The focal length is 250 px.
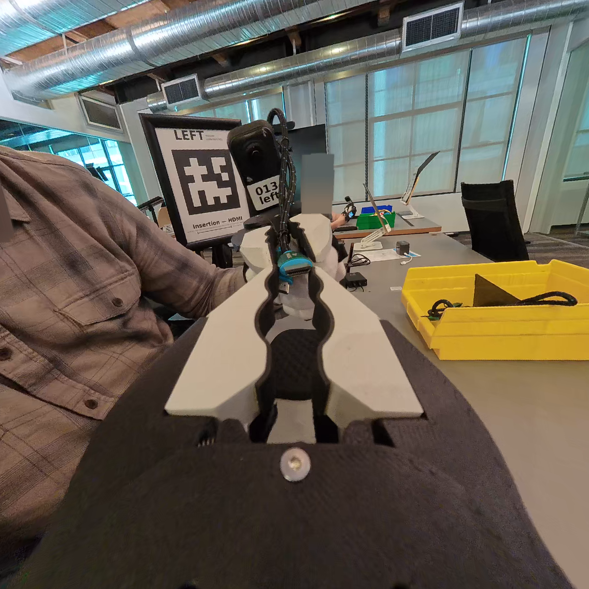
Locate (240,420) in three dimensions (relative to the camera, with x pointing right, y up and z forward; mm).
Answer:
(-15, -35, 69)

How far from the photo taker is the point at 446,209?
4.537 metres

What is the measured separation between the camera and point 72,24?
93.64 inches

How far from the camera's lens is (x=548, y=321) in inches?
13.81

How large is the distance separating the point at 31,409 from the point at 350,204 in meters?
2.345

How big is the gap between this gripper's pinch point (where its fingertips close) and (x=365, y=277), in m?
0.899

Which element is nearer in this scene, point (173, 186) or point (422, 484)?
point (422, 484)

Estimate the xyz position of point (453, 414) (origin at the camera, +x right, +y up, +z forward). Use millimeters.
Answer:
(40, -31, 63)

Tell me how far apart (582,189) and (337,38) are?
4.398 m

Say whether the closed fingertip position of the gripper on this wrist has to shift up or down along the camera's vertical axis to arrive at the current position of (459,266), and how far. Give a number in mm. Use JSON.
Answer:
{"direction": "up", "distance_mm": 46}

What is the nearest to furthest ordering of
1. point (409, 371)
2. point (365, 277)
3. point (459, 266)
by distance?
point (409, 371), point (459, 266), point (365, 277)

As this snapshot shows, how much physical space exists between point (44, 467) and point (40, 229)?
0.255 meters

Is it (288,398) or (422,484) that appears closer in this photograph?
(422,484)

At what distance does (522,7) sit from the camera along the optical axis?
117.59 inches

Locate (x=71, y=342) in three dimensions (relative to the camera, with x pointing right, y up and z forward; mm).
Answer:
(-256, -56, 284)

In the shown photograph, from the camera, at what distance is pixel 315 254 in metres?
0.155

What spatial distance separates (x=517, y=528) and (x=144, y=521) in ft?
0.218

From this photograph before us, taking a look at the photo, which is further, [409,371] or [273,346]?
[273,346]

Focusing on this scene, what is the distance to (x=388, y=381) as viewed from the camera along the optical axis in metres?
0.071

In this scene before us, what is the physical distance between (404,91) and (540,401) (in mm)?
5433

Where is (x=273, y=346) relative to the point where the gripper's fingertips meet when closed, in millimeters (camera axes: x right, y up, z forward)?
(-40, -115, 320)

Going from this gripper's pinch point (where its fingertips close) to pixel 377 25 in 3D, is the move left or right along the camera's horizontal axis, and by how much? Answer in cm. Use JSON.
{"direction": "right", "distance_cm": 118.1}

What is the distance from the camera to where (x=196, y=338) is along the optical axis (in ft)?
0.278

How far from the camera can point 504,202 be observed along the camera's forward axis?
0.970m

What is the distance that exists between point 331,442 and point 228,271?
36.8 cm

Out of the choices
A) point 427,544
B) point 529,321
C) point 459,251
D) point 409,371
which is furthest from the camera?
point 459,251

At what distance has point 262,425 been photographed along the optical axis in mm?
317
